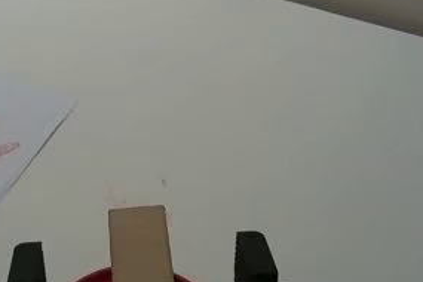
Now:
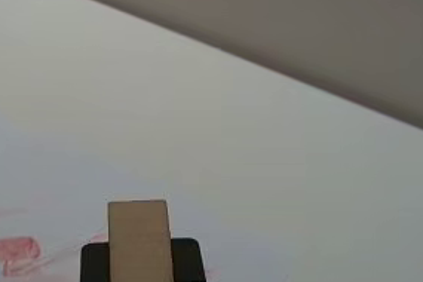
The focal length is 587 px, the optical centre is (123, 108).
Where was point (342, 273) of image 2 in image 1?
[127, 106]
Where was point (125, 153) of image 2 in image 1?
out of view
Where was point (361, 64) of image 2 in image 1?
out of view
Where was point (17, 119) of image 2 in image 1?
out of view
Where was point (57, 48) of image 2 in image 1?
out of view
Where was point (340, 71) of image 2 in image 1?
out of view
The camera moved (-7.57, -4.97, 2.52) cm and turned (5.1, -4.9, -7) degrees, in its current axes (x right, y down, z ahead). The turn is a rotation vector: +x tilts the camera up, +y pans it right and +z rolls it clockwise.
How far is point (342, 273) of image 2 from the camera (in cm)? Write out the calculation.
Match in image 1: (127, 106)
Lens distortion: small
Corrected for the turn = (127, 106) rotated by (-5.1, 4.9, 7) degrees = (174, 162)
Parallax in x = 174 − 342 = -168 px
Pixels from centre = 174 − 123 = 51 px
Depth = (focal length × move right − pixels from centre × move ahead) / parallax = (587 × (-7.57) − 51 × 2.52) / (-168) = (-4443.59 − 128.52) / (-168) = -4572.11 / (-168) = 27.2 cm
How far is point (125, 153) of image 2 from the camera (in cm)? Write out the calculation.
Match in image 1: out of view, so can't triangulate
Depth ≈ 32.4 cm
